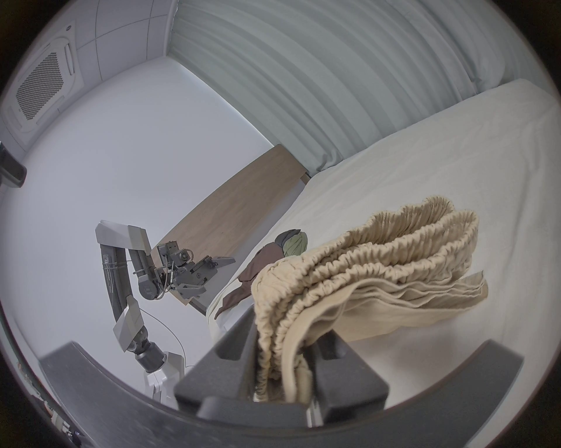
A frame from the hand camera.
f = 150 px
[INFO] measured depth of the point at <230, 301>: 543mm
[INFO] the point at <280, 184> or the point at <347, 110> farther away: the point at <280, 184>
[INFO] distance from camera to the point at <289, 148>: 1337mm
[INFO] the point at <206, 333> compared to the point at <238, 108>, nearer: the point at <206, 333>
[INFO] depth reading for the point at <246, 251>: 1041mm
